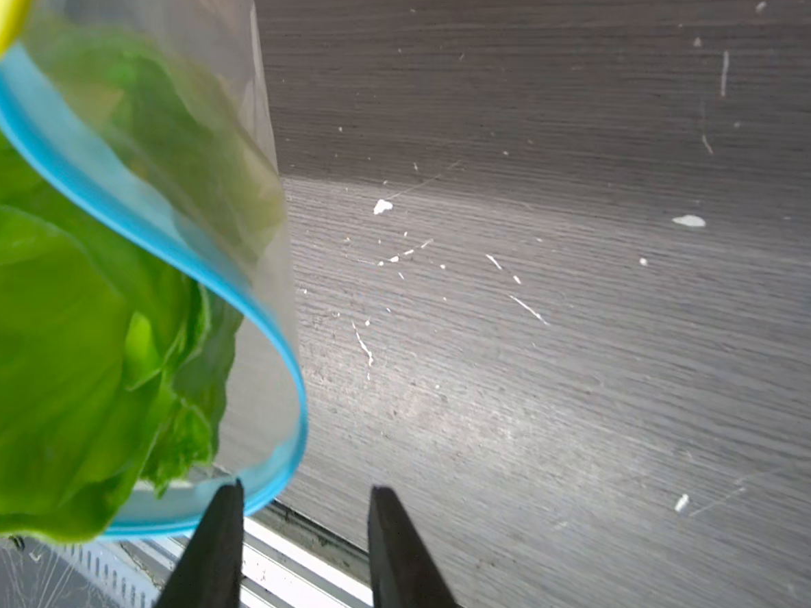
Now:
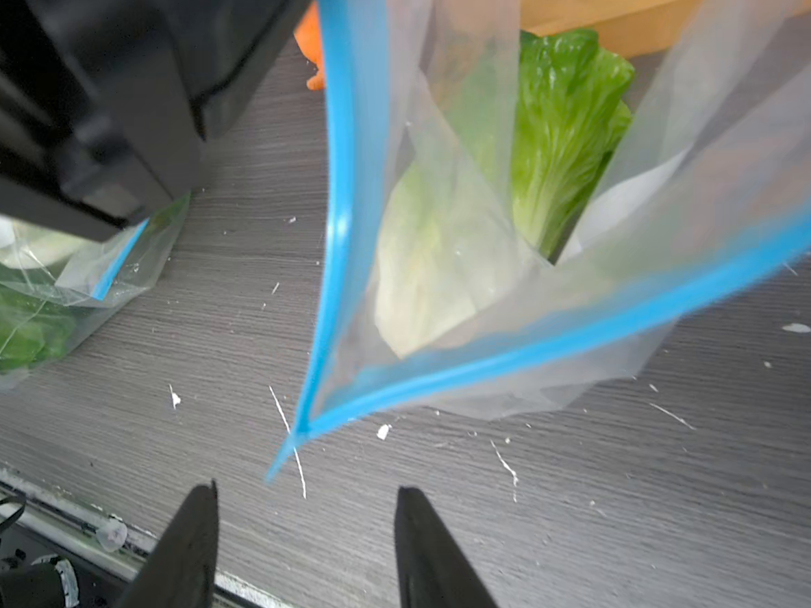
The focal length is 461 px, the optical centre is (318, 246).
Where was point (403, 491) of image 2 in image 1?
on the gripper
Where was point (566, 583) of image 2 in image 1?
[403, 453]
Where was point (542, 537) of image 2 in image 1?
[387, 414]
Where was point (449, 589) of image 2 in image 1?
on the gripper
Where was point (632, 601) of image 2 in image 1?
[455, 472]
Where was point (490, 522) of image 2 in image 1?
[344, 398]
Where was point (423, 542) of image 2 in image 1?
on the gripper
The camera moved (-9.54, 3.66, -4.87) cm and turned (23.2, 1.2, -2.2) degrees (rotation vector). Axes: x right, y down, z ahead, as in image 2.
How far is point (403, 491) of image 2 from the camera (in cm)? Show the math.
Same point in image 1: it moves with the camera, so can't triangulate
Estimated depth ≈ 8.9 cm
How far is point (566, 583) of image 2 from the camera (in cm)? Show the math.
Same point in image 1: (403, 453)
Lens distortion: small, but non-square pixels can throw off triangulation
Estimated depth ≈ 24.4 cm
